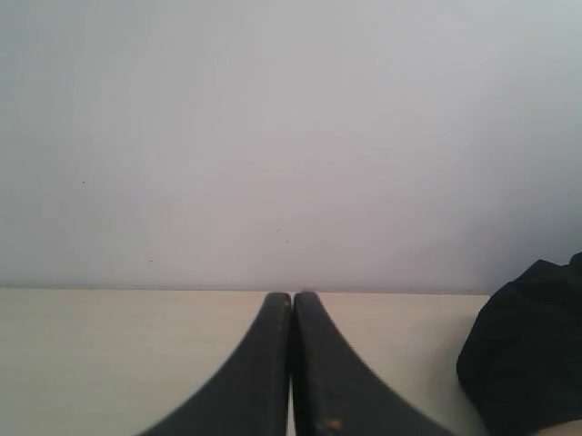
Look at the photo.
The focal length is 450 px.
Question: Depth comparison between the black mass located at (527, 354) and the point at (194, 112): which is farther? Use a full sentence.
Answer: Out of the black mass located at (527, 354) and the point at (194, 112), the one further from the camera is the point at (194, 112).

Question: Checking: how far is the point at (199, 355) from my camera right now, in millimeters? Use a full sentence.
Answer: The range from the camera to the point at (199, 355) is 528 mm.

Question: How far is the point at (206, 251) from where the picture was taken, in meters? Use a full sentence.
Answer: The point at (206, 251) lies at roughly 0.671 m from the camera.

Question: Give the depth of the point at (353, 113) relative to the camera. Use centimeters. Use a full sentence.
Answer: The distance from the camera to the point at (353, 113) is 60.9 cm.

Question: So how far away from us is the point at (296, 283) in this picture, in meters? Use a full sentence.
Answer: The range from the camera to the point at (296, 283) is 0.703 m.

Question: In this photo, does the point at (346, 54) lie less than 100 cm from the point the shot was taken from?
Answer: Yep.

